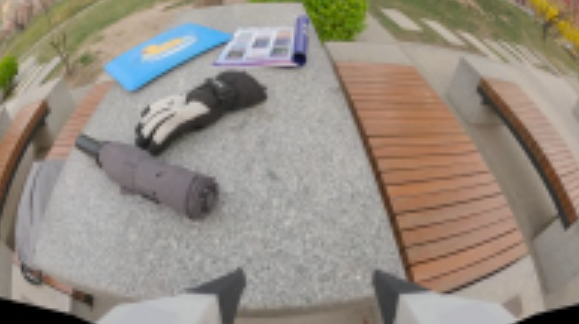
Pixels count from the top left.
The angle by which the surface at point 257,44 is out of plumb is 88 degrees.
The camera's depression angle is 49 degrees.
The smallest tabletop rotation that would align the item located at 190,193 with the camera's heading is 71 degrees.
